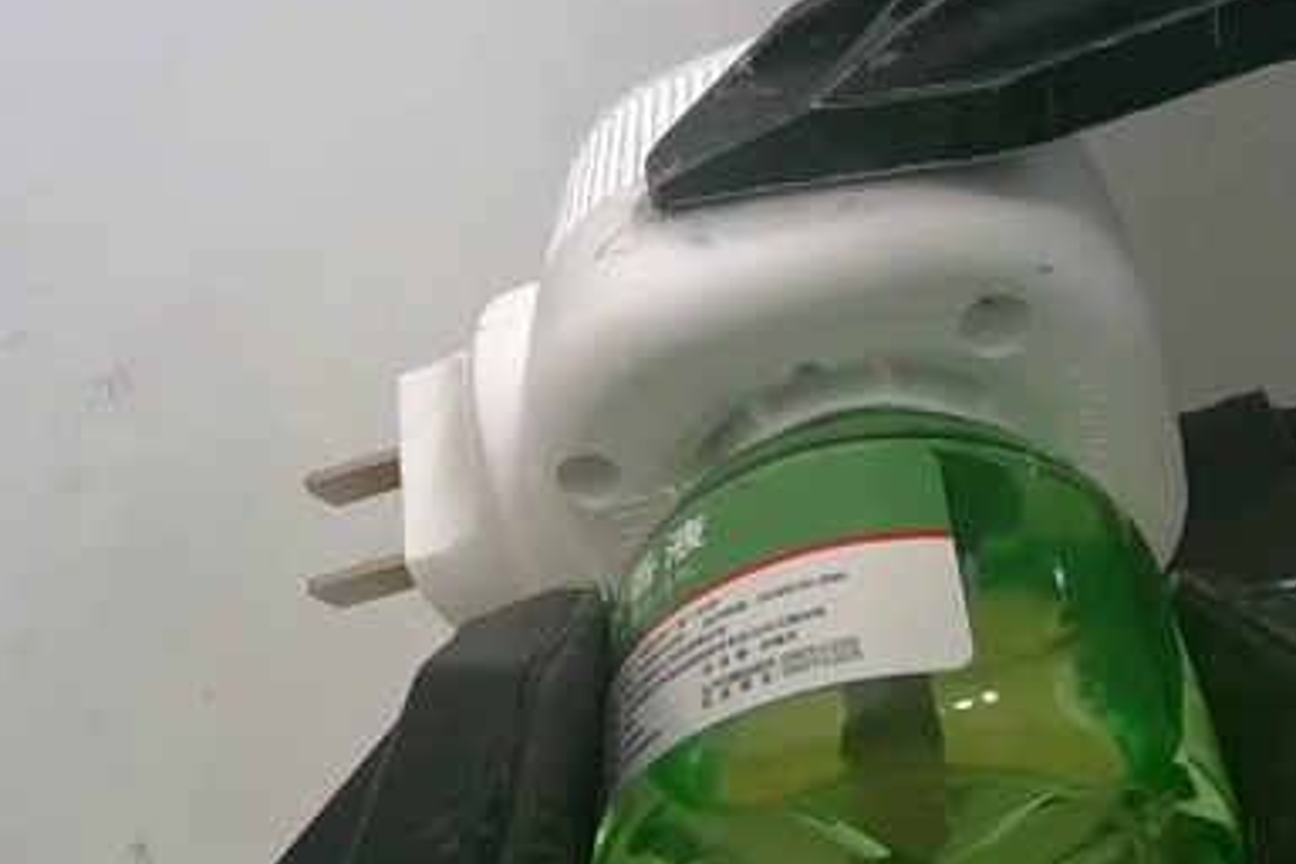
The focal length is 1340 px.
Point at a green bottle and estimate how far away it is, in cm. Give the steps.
Location: (923, 815)
Endpoints: (609, 734), (1209, 734)
Size in the image = 1209 − 609 = 600 px
Actual size ≈ 3.6 cm
Distance = focal length × actual size / size in the image = 1340 × 3.6 / 600 = 8.0 cm
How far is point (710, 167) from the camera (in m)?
0.093
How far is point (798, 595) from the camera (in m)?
0.081
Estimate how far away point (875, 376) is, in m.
0.097
